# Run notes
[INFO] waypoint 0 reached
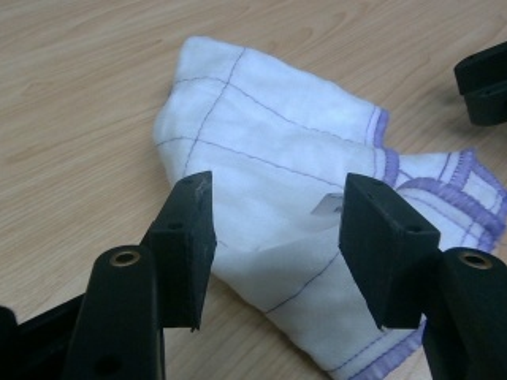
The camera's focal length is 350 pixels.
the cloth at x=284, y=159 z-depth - 16.5 centimeters
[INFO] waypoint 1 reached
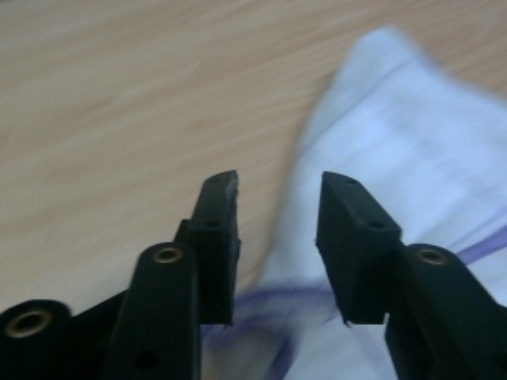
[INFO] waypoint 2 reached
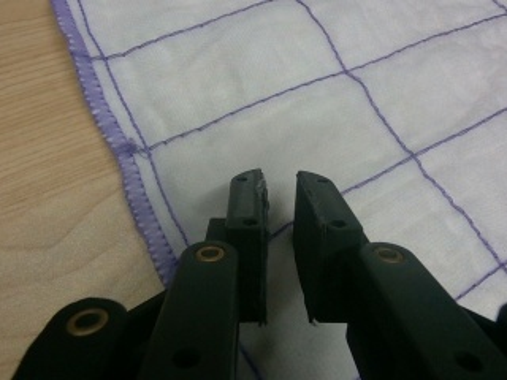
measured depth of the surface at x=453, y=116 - 14.1 centimeters
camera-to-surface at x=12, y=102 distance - 12.5 centimeters
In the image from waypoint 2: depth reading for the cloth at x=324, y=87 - 14.1 centimeters
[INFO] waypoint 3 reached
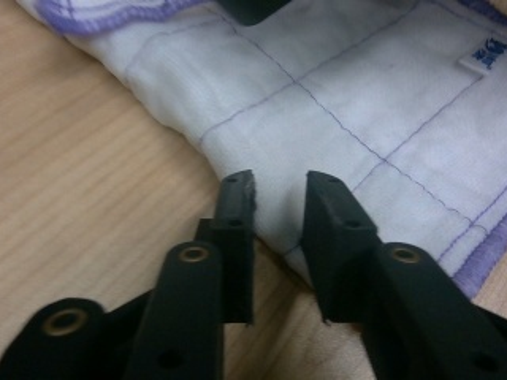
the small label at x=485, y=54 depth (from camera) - 16.3 centimeters
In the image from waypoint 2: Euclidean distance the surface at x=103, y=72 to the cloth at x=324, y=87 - 8.9 centimeters
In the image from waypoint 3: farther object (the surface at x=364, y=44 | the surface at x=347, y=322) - the surface at x=364, y=44
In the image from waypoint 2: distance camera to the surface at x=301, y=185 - 9.0 centimeters
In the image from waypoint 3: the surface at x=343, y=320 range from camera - 7.6 centimeters
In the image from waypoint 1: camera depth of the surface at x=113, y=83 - 25.6 centimeters
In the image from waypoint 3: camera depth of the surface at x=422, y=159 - 13.4 centimeters
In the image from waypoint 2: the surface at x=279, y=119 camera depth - 13.2 centimeters
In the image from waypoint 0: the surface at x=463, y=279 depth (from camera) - 6.3 centimeters
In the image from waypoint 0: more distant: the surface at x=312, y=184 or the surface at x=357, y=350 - the surface at x=312, y=184
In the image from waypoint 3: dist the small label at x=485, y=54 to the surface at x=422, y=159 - 7.4 centimeters
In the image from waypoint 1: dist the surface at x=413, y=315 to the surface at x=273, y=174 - 14.5 centimeters
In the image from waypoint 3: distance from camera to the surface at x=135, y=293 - 10.4 centimeters
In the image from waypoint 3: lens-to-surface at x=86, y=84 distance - 14.3 centimeters
